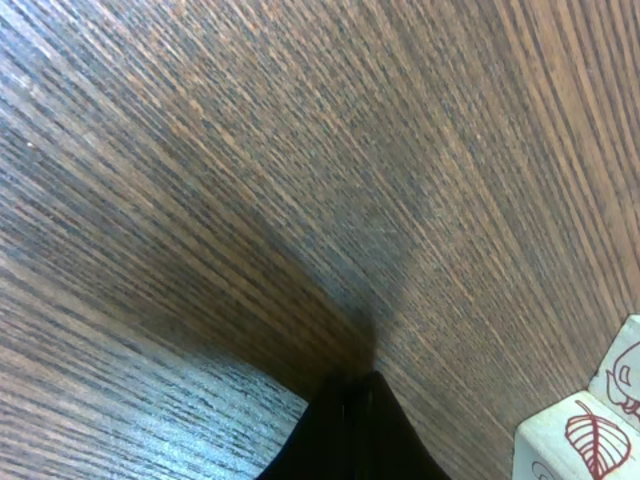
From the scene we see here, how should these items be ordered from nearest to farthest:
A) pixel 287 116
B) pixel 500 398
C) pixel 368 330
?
pixel 287 116 → pixel 368 330 → pixel 500 398

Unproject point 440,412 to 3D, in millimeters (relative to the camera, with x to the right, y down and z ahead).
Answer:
(32, 46, 111)

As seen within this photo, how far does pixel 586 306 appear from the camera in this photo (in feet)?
0.379

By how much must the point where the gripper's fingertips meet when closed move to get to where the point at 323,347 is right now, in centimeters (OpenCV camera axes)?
(-0.6, -1.2, -0.5)

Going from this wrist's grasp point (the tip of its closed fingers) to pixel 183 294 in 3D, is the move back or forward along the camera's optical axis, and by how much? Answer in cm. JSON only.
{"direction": "back", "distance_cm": 1.9}

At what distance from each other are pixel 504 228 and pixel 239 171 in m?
0.060

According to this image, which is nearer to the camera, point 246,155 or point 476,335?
point 246,155

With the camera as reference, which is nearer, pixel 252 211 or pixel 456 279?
pixel 252 211

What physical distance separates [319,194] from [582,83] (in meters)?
0.061

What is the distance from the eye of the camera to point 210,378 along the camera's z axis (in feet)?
0.275

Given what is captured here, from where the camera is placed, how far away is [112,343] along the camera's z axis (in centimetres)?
7.5

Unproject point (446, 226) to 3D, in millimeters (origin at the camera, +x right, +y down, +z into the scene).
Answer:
(26, -3, 89)

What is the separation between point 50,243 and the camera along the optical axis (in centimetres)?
6.6

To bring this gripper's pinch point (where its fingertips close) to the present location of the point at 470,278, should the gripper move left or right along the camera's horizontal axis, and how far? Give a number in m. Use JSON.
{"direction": "right", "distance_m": 0.027}

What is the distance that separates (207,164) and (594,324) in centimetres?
11.7

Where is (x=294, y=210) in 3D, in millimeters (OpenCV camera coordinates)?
(-4, -5, 76)

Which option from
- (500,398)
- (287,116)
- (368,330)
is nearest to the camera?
(287,116)

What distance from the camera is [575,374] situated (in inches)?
4.99

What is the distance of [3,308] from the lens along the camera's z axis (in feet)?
0.222

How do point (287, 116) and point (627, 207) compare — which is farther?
point (627, 207)

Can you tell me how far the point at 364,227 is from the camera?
82 millimetres

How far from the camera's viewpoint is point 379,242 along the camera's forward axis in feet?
0.278

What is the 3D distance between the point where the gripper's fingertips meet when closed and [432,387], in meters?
0.024

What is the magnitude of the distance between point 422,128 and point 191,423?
7.2cm

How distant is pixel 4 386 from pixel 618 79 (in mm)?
130

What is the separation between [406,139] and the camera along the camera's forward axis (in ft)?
0.257

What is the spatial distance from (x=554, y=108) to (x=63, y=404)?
4.26 inches
